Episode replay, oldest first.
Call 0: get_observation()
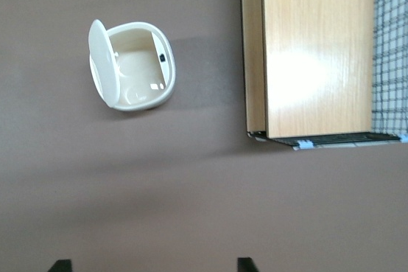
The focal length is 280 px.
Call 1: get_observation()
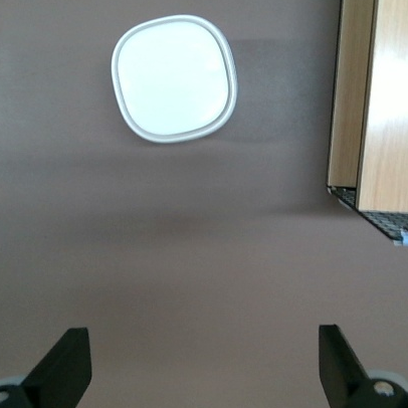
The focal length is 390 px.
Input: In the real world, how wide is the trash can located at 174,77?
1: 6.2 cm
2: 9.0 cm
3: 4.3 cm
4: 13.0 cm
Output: 4
